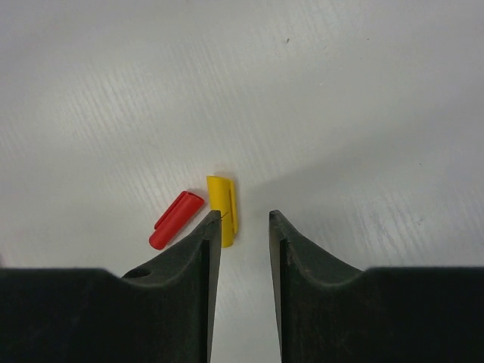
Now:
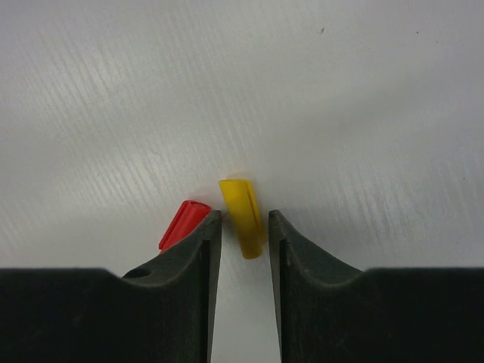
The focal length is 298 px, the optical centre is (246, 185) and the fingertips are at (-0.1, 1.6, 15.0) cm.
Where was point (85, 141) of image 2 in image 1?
[96, 136]
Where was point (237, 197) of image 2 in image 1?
[219, 192]
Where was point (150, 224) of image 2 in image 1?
[148, 208]
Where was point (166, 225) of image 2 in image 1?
[163, 210]
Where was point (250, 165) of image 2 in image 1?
[234, 163]
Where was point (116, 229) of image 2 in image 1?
[119, 212]
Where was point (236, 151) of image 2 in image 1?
[222, 150]
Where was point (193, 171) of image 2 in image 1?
[186, 165]
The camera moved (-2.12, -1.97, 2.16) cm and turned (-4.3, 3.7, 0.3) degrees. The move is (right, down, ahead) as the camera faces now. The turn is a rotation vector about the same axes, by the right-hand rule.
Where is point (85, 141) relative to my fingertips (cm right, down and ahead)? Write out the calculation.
In image 1: (96, 136)
Lens distortion: small
With the camera's turn undone = (96, 136) rotated by (4.3, -3.7, -0.3) degrees = (68, 111)
Disparity in y = 111 − 141 = -30 px
Pixels from centre = 111 − 185 = -74 px
Depth = (focal length × move down − pixels from centre × move ahead) ÷ disparity = (298 × (-1.97) − (-74) × 2.16) ÷ (-30) = (-587.06 − (-159.84)) ÷ (-30) = -427.22 ÷ (-30) = 14.2 cm
Right of the camera = (x − centre x) × depth ÷ focal length = (85 − 246) × 14.2 ÷ 298 = -7.7 cm
Down from the camera = (y − centre y) × depth ÷ focal length = (141 − 185) × 14.2 ÷ 298 = -2.1 cm
From the fingertips = (right, down, depth) − fingertips = (-7.7, -2.1, 14.2) − (-0.1, 1.6, 15.0) = (-7.6, -3.7, -0.8) cm
Between the fingers? no
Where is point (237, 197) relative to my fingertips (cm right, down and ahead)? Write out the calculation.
In image 1: (219, 192)
Lens distortion: small
With the camera's turn undone = (219, 192) rotated by (4.3, -3.7, -0.3) degrees = (199, 170)
Disparity in x = 199 − 237 = -38 px
Pixels from centre = 199 − 246 = -47 px
Depth = (focal length × move right − pixels from centre × move ahead) ÷ disparity = (298 × (-2.12) − (-47) × 2.16) ÷ (-38) = (-631.76 − (-101.52)) ÷ (-38) = -530.24 ÷ (-38) = 14.0 cm
Right of the camera = (x − centre x) × depth ÷ focal length = (237 − 246) × 14.0 ÷ 298 = -0.4 cm
Down from the camera = (y − centre y) × depth ÷ focal length = (197 − 185) × 14.0 ÷ 298 = 0.6 cm
From the fingertips = (right, down, depth) − fingertips = (-0.4, 0.6, 14.0) − (-0.1, 1.6, 15.0) = (-0.3, -1.0, -1.0) cm
Between the fingers? maybe
